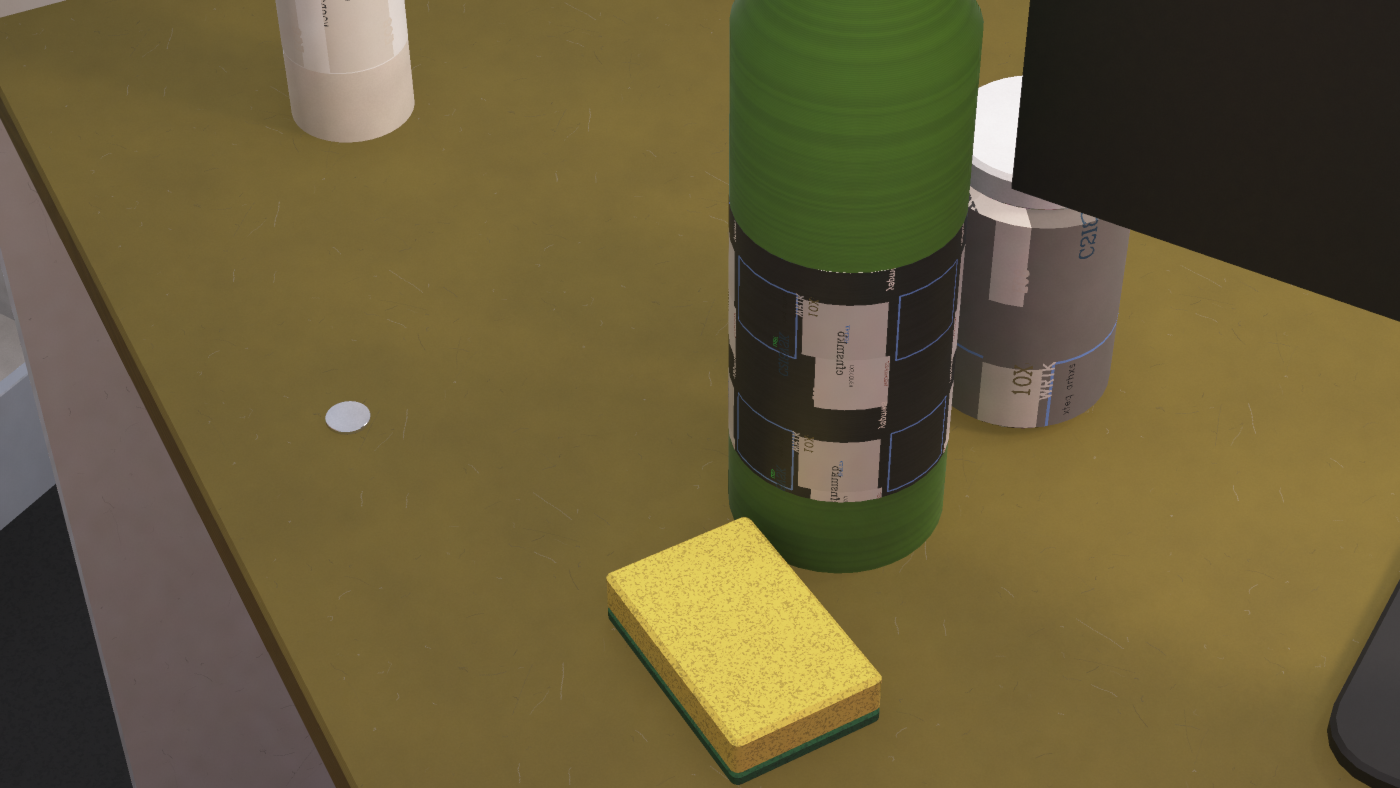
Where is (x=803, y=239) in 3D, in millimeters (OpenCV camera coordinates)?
(36, -54, 880)

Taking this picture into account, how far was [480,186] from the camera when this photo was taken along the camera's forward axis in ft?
3.856

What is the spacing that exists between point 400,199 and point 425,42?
0.128 metres

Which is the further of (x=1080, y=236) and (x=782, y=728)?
(x=1080, y=236)

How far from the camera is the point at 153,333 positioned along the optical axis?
1099 millimetres

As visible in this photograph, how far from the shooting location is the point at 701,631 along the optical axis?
93.5cm

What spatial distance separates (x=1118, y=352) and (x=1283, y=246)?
206 mm

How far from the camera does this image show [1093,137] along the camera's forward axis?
90.0cm

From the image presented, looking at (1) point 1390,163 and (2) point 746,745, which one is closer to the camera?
(1) point 1390,163

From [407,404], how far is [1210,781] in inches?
14.66

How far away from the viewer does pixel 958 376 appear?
40.93 inches

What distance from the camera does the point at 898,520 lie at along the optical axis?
97.9cm

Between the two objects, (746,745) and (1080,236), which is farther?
(1080,236)

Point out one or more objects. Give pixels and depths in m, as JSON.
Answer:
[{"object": "sponge", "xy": [743, 649], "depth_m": 0.928}]

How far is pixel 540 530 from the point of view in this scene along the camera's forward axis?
3.310 feet

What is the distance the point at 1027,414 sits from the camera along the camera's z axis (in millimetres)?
1038

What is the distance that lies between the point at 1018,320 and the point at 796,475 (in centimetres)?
11.8

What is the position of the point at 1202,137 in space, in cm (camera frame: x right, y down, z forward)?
(17.6, -9.0, 87.5)
